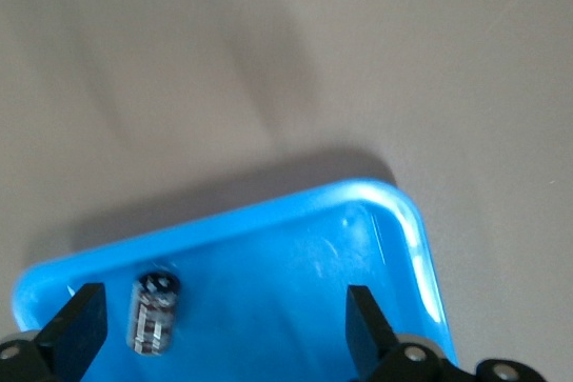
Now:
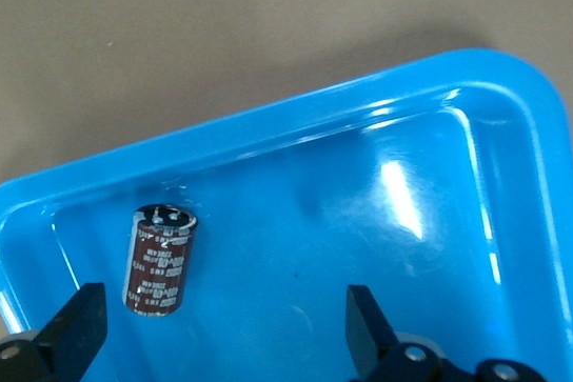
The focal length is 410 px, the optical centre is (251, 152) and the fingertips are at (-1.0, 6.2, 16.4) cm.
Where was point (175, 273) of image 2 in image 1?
[166, 325]
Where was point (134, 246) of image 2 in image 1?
[133, 306]
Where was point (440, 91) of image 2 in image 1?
[346, 202]
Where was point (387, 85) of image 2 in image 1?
[306, 203]
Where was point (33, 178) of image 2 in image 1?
[54, 262]
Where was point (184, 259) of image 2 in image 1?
[172, 315]
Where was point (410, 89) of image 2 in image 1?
[324, 202]
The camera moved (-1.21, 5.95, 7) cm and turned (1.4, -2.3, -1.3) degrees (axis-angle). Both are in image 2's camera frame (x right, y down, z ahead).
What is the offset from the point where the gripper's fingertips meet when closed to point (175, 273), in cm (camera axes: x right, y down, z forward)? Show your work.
Match in image 1: (166, 325)
Lens distortion: small
Without the rotation = (166, 325) rotated by (-1.4, 2.3, 1.3) degrees = (178, 334)
Parallax in y = 334 - 273 = 61 px
Pixels from centre = 334 - 152 = 182 px
Depth = (focal length * move down - pixels from centre * move ahead) / parallax = (410 * 5.95 - 182 * 7) / 61 = (2439.5 - 1274) / 61 = 1165.5 / 61 = 19.1 cm
Right of the camera = (x - centre x) * depth / focal length = (175 - 251) * 19.1 / 410 = -3.5 cm
Down from the camera = (y - centre y) * depth / focal length = (273 - 152) * 19.1 / 410 = 5.6 cm
From the fingertips = (right, down, depth) - fingertips = (-3.5, 5.6, 19.1) - (-1.0, 6.2, 16.4) = (-2.5, -0.6, 2.7) cm
Between the fingers? no
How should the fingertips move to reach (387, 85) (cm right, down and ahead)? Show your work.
Match in image 1: (306, 203)
Lens distortion: small
Without the rotation = (306, 203) rotated by (-1.4, 2.3, 1.3) degrees = (322, 215)
Parallax in y = 215 - 85 = 130 px
Pixels from centre = 215 - 152 = 63 px
Depth = (focal length * move down - pixels from centre * move ahead) / parallax = (410 * 5.95 - 63 * 7) / 130 = (2439.5 - 441) / 130 = 1998.5 / 130 = 15.4 cm
Right of the camera = (x - centre x) * depth / focal length = (387 - 251) * 15.4 / 410 = 5.1 cm
Down from the camera = (y - centre y) * depth / focal length = (85 - 152) * 15.4 / 410 = -2.5 cm
From the fingertips = (right, down, depth) - fingertips = (5.1, -2.5, 15.4) - (-1.0, 6.2, 16.4) = (6.1, -8.7, -1.0) cm
Between the fingers? no
